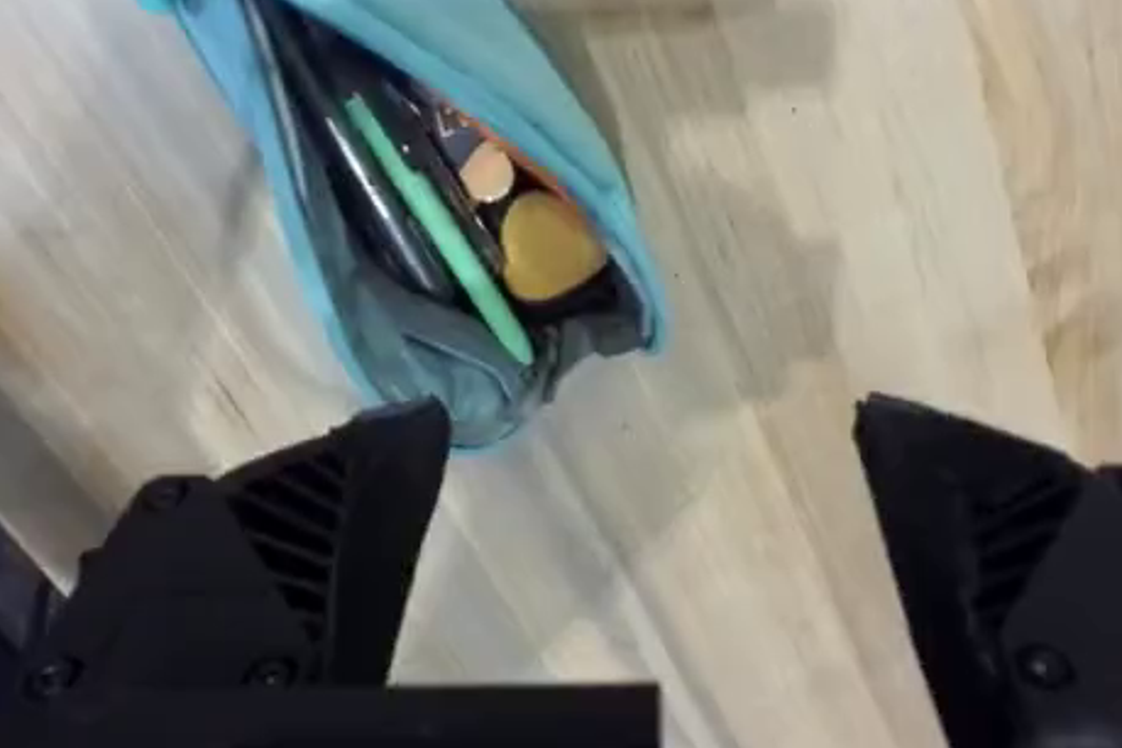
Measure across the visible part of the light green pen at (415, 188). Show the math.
Physical size ≈ 11.2 cm
Edge pixels: (353, 93), (529, 363)
Size in pixels = √((529 - 353)² + (363 - 93)²) = 322 px
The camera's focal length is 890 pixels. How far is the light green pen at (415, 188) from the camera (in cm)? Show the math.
Distance = focal length × physical size / size in pixels = 890 × 11.2 / 322 = 31.0 cm
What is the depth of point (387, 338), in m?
0.304
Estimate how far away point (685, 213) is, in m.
0.368
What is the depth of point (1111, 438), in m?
0.443
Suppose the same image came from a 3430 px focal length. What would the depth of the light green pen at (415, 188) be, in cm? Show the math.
Distance = focal length × physical size / size in pixels = 3430 × 11.2 / 322 = 119.3 cm
